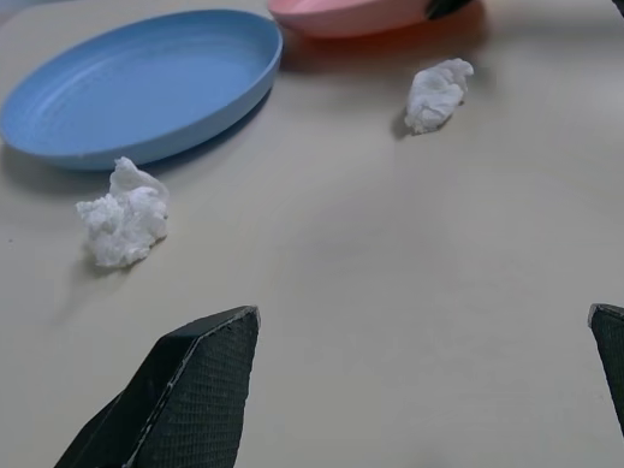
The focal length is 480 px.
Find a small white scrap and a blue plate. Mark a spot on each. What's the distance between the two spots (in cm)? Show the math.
Small white scrap: at (125, 221), depth ≈ 23.1 cm
Blue plate: at (173, 67), depth ≈ 37.2 cm
Offset in the image plane ≈ 14.6 cm
Depth offset = 37.2 - 23.1 = 14.1 cm
Distance = sqrt(offset in the image plane^2 + depth offset^2) = sqrt(14.6^2 + 14.1^2) = 20.3 cm
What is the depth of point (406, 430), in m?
0.160
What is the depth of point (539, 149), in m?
0.248
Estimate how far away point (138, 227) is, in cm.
23.4
